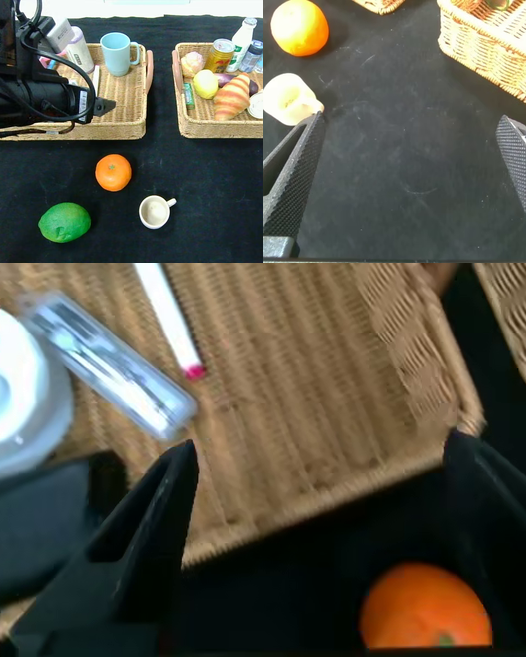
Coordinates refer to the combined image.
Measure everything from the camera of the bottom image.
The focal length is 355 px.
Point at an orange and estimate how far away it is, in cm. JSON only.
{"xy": [426, 608], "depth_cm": 19.2}
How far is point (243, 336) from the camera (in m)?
0.253
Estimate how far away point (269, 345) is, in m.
0.254
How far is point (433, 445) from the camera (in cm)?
19.5
